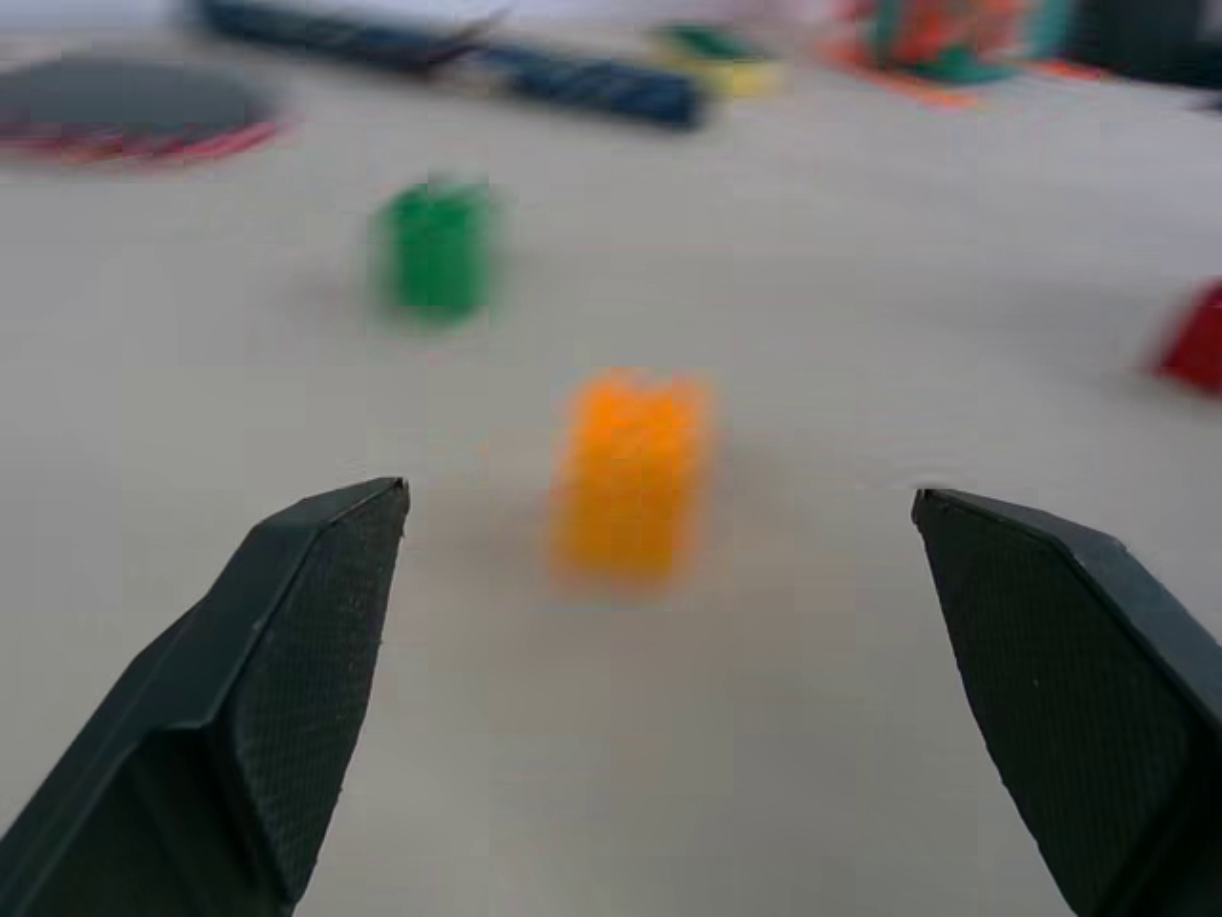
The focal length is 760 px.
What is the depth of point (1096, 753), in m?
0.065
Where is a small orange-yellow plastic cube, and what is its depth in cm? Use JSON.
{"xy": [638, 440], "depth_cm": 16.8}
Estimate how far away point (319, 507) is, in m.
0.081
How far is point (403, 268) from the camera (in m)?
0.257
